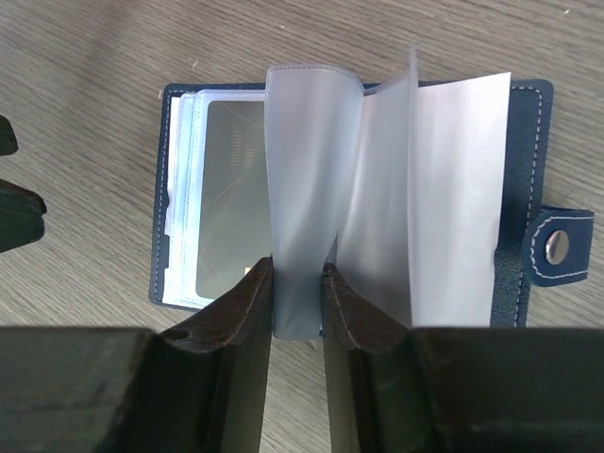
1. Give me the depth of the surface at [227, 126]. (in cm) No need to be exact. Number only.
16
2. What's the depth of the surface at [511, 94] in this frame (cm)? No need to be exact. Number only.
12
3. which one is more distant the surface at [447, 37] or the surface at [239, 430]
surface at [447, 37]
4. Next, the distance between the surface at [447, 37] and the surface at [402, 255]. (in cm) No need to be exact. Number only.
9
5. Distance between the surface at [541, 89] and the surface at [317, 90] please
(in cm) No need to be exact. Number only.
8
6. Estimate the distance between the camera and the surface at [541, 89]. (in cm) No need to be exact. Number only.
13
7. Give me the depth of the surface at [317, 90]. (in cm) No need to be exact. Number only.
13
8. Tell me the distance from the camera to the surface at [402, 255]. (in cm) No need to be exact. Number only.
12
